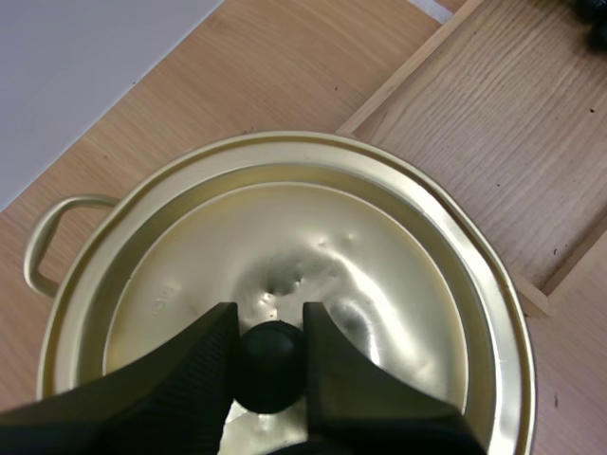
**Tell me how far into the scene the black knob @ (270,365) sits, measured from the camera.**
Depth: 10.9 centimetres.

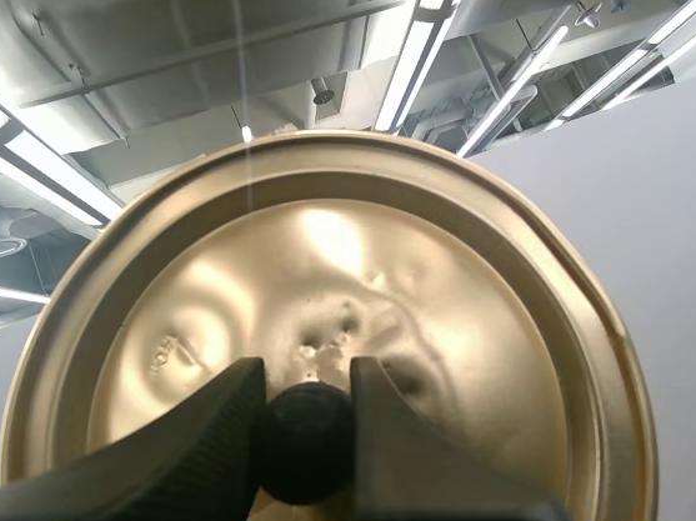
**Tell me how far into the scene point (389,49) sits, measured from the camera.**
Depth: 201.7 centimetres.

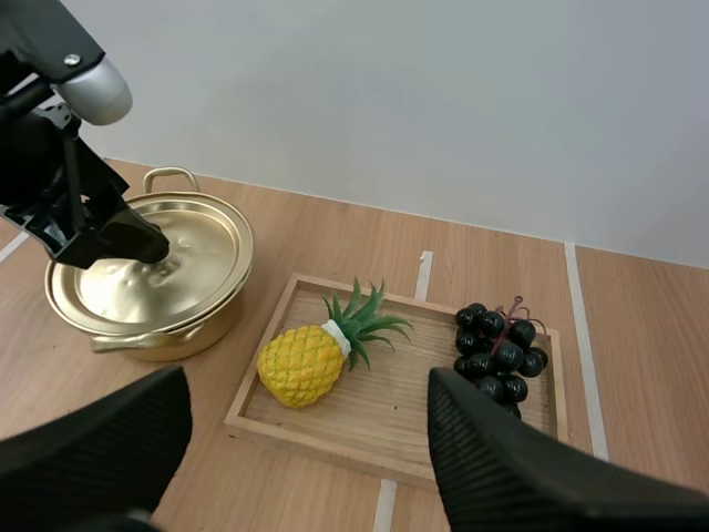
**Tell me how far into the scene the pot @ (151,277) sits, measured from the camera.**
Depth: 35.3 centimetres.

